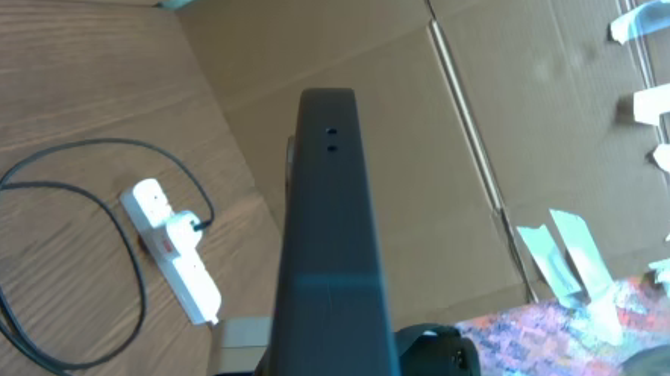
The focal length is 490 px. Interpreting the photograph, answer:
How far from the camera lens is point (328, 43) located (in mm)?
908

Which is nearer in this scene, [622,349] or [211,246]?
[211,246]

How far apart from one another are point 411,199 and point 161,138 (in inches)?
18.86

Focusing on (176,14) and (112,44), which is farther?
(176,14)

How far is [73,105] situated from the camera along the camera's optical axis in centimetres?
59.7

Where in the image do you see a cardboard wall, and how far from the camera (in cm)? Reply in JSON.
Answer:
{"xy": [479, 102], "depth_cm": 90.3}

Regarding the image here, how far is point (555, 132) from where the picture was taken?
0.903 meters

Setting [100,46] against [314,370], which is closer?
[314,370]

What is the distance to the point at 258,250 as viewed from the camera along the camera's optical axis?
3.046ft

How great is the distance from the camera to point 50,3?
0.622 meters

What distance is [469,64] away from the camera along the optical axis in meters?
0.887

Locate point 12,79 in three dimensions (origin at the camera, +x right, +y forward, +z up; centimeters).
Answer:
(-34.8, 52.5, 11.7)

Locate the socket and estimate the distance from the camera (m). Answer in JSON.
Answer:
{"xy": [179, 246], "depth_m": 0.615}

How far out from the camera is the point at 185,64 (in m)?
0.911

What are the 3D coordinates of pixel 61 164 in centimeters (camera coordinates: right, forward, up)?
(-30.9, 54.9, 2.6)

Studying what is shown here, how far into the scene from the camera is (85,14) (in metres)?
0.681

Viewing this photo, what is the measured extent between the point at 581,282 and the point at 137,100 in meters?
0.876

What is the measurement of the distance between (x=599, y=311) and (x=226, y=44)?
90.8 centimetres

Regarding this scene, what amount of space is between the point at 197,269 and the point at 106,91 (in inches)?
10.74
